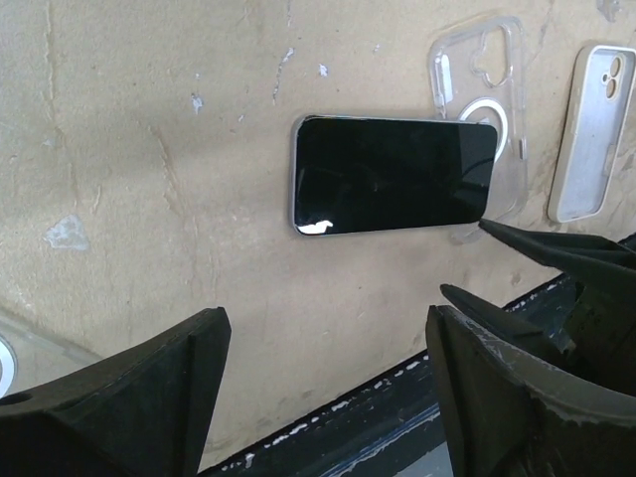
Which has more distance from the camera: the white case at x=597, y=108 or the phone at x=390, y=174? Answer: The white case
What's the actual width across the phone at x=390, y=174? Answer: 0.070 metres
